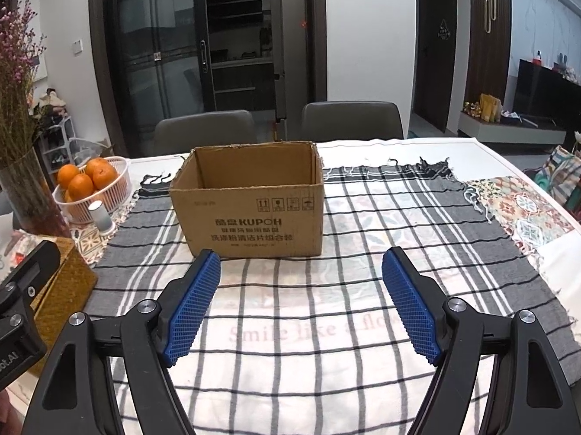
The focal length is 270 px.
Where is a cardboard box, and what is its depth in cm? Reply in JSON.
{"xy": [242, 200], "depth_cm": 37.4}
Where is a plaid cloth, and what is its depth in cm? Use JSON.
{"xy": [301, 352], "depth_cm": 29.6}
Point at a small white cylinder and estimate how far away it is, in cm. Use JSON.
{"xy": [97, 210], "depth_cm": 46.0}
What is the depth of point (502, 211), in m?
0.512
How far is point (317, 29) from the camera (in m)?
1.382
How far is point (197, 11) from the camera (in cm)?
131.6
